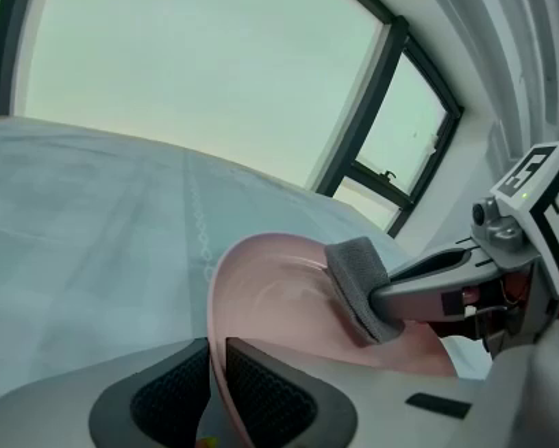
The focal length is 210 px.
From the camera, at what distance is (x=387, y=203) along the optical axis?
1.54 metres

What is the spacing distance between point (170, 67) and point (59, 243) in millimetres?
877

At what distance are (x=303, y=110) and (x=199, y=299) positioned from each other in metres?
1.04

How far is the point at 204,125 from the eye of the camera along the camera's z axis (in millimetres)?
817

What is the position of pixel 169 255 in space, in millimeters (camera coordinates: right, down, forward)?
(-96, 28, 162)

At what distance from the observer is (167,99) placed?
0.70 meters

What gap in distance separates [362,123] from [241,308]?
1155mm

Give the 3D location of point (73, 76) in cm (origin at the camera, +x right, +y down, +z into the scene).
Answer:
(-76.9, -64.0, 46.2)

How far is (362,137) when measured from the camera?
3.529 feet

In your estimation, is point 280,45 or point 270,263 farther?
point 280,45

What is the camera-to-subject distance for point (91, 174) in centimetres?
20.6

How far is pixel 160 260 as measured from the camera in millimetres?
152

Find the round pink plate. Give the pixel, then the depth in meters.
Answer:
(280, 288), 0.182 meters

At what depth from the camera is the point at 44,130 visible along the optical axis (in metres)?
0.26

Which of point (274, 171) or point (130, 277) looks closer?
point (130, 277)

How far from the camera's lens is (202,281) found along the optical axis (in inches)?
6.18

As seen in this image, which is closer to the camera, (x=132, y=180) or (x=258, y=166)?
(x=132, y=180)

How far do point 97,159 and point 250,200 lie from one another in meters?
0.29
